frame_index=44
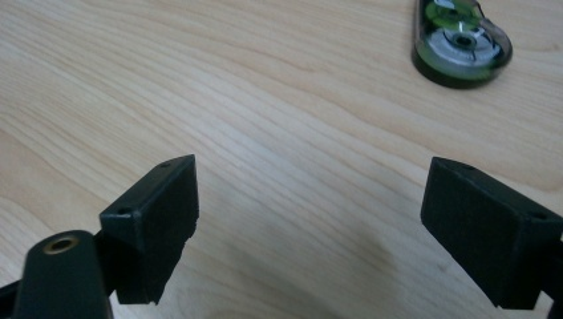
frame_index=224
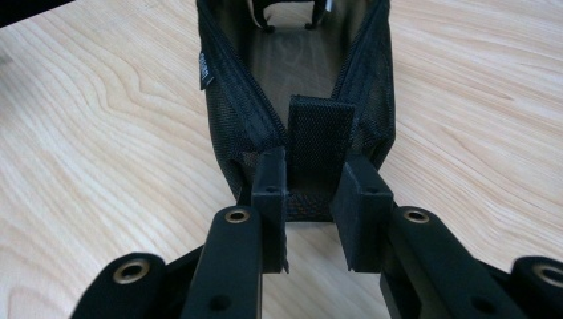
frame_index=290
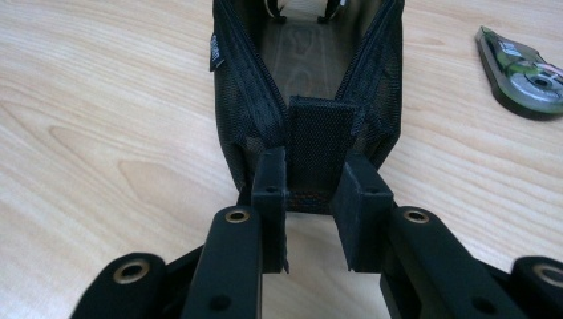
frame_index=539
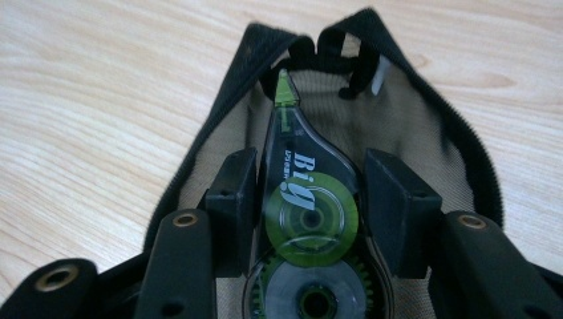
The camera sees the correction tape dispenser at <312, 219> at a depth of 0.083m.
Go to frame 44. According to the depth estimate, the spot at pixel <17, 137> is 0.146m from the camera.
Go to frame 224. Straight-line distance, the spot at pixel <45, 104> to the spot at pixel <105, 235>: 0.134m.
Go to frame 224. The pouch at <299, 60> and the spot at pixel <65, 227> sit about 0.191m from each other.
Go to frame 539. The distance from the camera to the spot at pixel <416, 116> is 0.169m.
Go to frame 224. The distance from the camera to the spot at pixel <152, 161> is 0.178m.
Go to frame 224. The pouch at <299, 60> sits 0.231m from the camera.
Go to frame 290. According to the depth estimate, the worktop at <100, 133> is 0.181m from the camera.
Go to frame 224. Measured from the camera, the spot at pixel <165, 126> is 0.196m away.
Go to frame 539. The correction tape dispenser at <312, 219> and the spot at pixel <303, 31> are 0.170m apart.
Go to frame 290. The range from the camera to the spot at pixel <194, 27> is 0.257m.
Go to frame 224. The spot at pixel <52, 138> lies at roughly 0.193m from the camera.
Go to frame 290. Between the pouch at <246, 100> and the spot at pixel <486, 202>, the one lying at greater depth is the spot at pixel <486, 202>.
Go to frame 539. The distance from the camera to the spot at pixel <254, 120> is 0.184m.
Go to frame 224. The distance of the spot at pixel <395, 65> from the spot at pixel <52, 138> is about 0.255m.
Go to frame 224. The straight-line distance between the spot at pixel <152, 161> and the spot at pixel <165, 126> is 0.029m.
